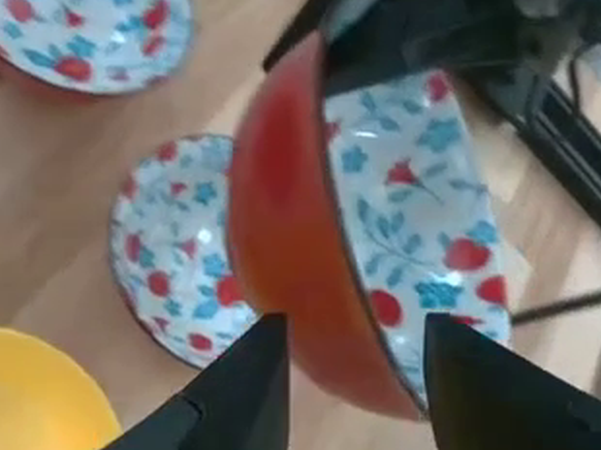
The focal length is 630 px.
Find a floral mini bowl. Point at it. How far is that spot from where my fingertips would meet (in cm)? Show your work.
Where the fingertips would meet: at (354, 334), depth: about 10.9 cm
Floral mini bowl: at (396, 175), depth: about 21.6 cm
Ahead = object depth - fingertip depth = 21.6 - 10.9 = 10.7 cm
Right of the fingertips: about 2.5 cm
Down from the fingertips: about -3.6 cm
Total distance = sqrt(ahead^2 + right^2 + down^2) = sqrt(10.7^2 + 2.5^2 + (-3.6)^2) = 11.6 cm
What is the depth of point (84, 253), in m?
0.32
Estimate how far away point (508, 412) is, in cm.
7.2
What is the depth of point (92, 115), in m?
0.35
